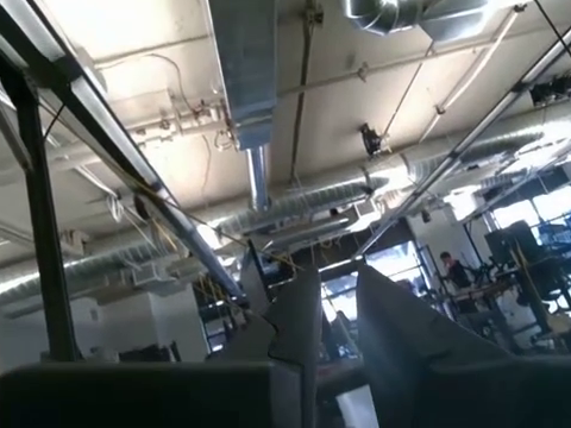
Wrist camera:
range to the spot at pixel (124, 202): 360 centimetres
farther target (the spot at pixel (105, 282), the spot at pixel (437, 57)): the spot at pixel (105, 282)
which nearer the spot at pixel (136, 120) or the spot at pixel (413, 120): the spot at pixel (136, 120)
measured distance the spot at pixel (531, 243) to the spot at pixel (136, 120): 383 centimetres
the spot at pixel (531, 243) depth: 380 centimetres
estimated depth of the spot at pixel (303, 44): 259 centimetres
